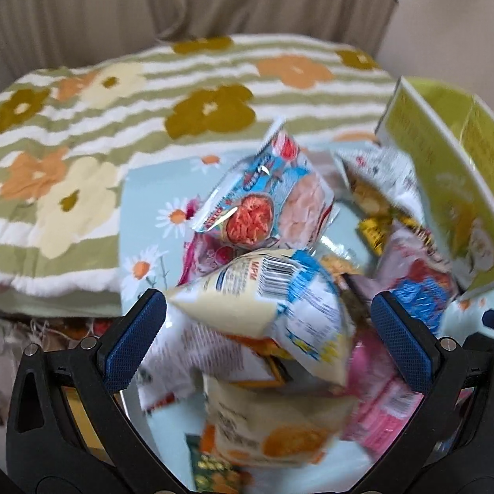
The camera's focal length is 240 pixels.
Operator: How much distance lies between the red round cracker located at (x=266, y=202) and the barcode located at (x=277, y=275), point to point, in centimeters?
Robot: 6.3 centimeters
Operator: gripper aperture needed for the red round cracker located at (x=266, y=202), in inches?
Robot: 1.2 inches
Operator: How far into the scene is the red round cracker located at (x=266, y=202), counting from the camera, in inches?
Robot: 7.2 inches
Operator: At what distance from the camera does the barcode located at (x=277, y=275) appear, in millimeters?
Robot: 143 millimeters
